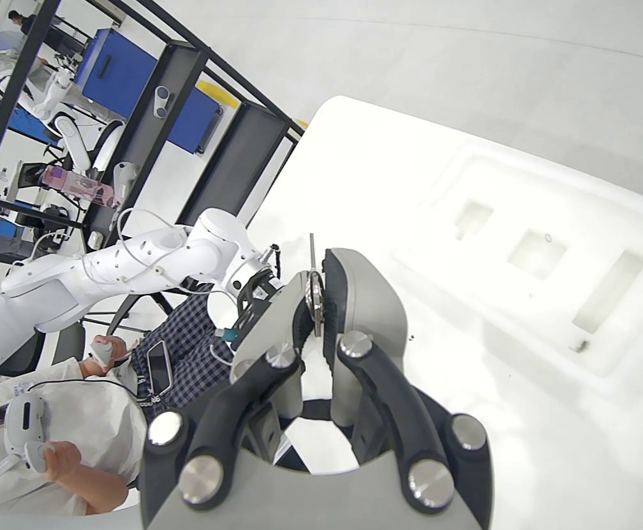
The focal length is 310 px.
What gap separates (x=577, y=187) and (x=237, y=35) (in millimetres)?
2990

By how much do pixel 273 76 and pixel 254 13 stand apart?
881 mm

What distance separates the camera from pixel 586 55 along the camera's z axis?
0.914 m

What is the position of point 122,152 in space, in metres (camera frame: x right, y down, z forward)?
(-0.726, -0.410, 1.122)

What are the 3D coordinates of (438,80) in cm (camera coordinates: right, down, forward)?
(48.9, -77.5, 124.6)

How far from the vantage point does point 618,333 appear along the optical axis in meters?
0.295

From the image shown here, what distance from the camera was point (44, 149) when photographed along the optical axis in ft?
9.461

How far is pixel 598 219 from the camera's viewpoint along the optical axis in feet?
1.078

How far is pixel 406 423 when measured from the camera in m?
0.067

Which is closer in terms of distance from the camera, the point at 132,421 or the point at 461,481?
the point at 461,481

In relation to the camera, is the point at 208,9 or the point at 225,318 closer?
the point at 225,318

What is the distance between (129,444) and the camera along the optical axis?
83.1 centimetres

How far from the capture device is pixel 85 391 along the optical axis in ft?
2.837

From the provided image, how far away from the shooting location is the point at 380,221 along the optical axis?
1.794 feet

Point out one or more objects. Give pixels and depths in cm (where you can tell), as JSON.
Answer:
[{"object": "foam tray", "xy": [567, 252], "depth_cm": 34.2}, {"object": "key", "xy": [312, 252]}]

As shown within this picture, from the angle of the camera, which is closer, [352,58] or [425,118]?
[425,118]

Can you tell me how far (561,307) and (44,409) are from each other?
1170mm

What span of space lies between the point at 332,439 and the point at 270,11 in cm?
289.2
